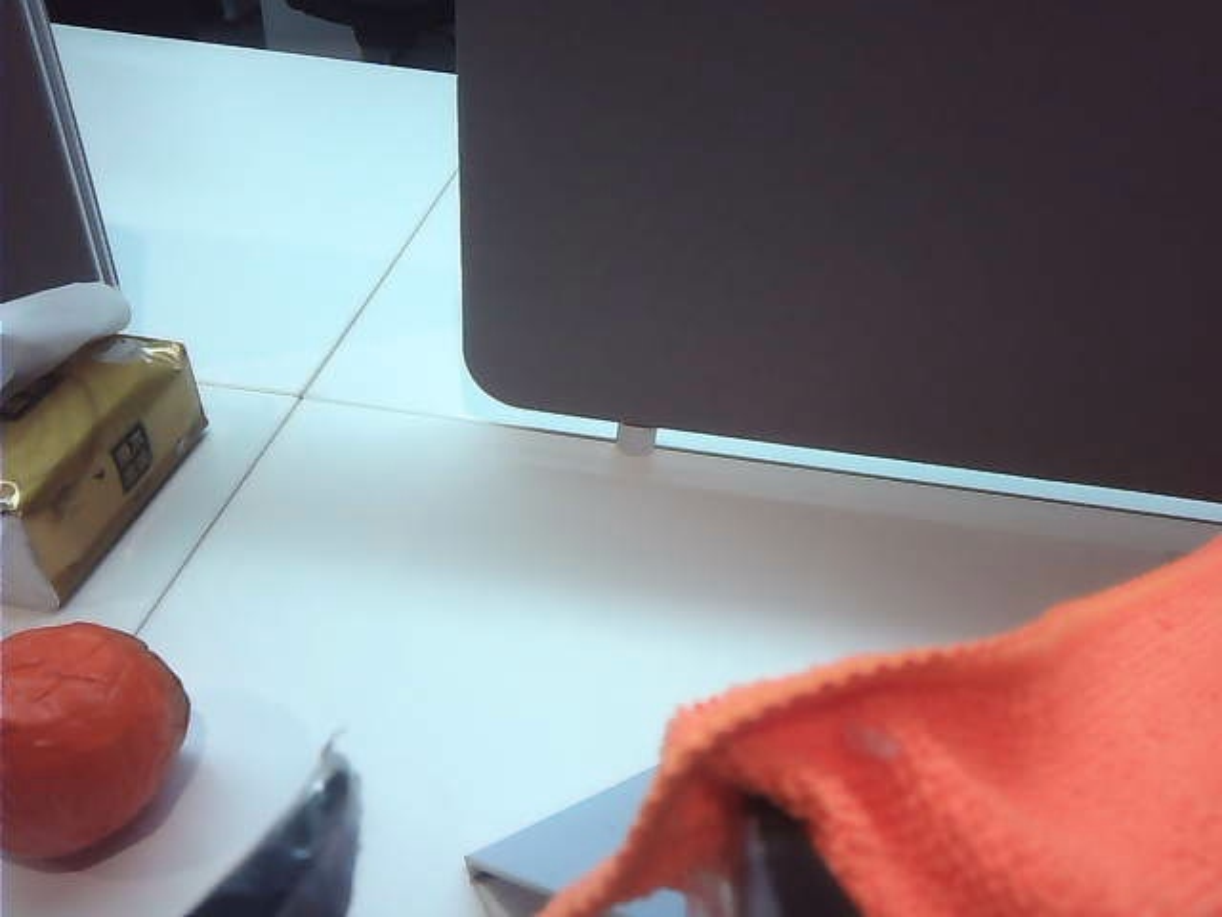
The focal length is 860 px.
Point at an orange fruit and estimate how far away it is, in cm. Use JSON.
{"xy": [96, 711], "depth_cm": 26.8}
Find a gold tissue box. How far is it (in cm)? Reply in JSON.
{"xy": [100, 430], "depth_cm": 38.8}
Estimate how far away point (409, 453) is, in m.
0.488
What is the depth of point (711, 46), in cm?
36.9
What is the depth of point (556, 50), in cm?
37.5
